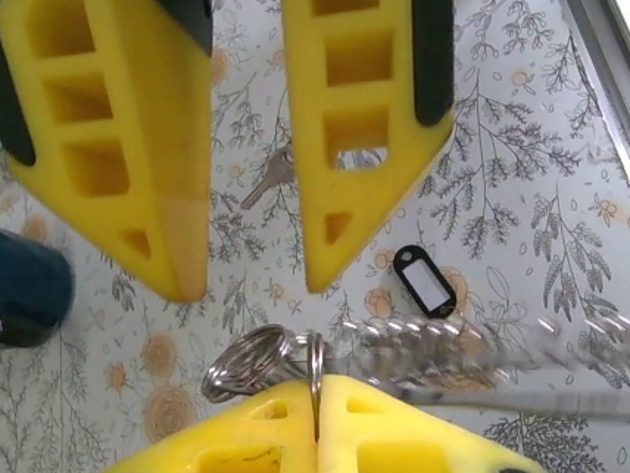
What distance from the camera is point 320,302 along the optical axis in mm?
364

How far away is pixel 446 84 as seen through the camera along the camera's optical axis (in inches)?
3.44

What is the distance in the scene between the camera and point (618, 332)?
296mm

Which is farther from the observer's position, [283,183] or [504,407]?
[283,183]

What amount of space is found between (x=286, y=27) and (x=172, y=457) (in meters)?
0.06

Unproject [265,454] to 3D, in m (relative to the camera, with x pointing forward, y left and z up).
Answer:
(0.072, 0.006, -0.027)

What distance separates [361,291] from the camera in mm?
356

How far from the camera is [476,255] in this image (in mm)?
334

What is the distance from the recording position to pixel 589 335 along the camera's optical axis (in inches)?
11.86

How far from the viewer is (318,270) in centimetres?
10.0

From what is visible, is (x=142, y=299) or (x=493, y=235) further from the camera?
(x=142, y=299)

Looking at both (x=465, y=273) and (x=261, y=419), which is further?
(x=465, y=273)

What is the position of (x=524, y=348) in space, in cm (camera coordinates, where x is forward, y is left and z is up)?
(31.2, -11.2, -5.9)

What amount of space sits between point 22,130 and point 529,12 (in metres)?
0.34

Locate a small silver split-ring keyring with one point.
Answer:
[311,366]

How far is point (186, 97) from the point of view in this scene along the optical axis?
11.8 centimetres

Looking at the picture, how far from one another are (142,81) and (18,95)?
0.066ft

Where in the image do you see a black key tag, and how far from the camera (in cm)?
(426,283), 33.8 cm
